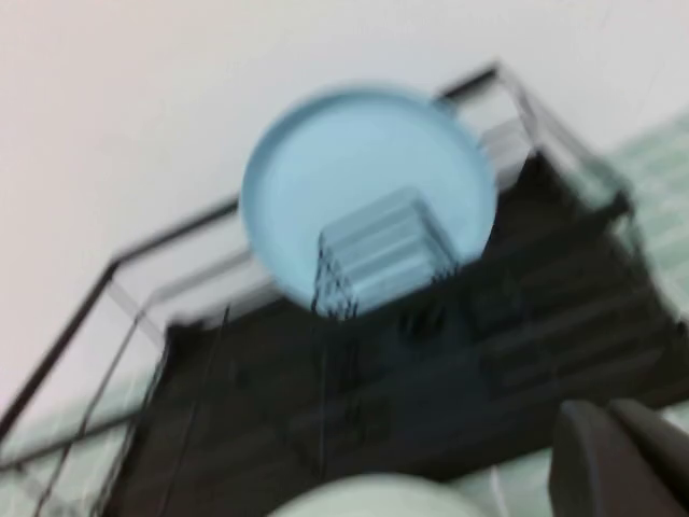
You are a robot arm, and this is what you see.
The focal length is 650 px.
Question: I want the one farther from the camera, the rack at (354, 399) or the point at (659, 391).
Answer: Ranking the rack at (354, 399) and the point at (659, 391) by depth, the farther comes out as the rack at (354, 399).

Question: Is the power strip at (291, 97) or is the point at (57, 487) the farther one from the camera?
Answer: There isn't a power strip in this view.

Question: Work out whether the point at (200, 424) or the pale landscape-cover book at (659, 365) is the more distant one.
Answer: I'd need a view that shows the pale landscape-cover book, and this one doesn't.

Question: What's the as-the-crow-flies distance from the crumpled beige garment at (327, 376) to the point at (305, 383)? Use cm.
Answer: I don't see a crumpled beige garment.

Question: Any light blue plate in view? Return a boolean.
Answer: True

